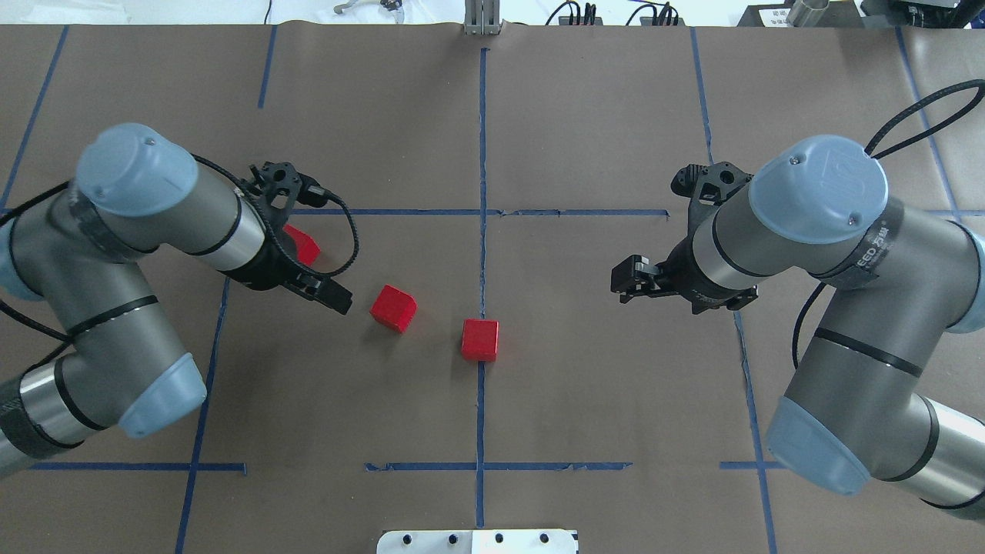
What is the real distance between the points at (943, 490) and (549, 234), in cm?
59.0
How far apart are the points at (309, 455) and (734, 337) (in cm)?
65.2
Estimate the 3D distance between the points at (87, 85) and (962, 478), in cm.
133.2
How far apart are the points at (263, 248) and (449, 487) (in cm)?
41.1
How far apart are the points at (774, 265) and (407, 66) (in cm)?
78.6
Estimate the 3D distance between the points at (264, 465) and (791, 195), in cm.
72.7
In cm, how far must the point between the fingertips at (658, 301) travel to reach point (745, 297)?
11.1
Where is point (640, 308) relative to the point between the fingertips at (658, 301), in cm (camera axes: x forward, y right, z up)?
17.2, 2.4, -1.9
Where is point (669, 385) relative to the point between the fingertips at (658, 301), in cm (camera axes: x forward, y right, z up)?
12.8, 5.5, -13.0
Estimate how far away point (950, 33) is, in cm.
104.3
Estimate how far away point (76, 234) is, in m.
0.444
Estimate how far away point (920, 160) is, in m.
0.938
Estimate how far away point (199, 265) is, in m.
0.857
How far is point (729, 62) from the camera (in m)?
1.015
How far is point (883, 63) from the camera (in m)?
1.019
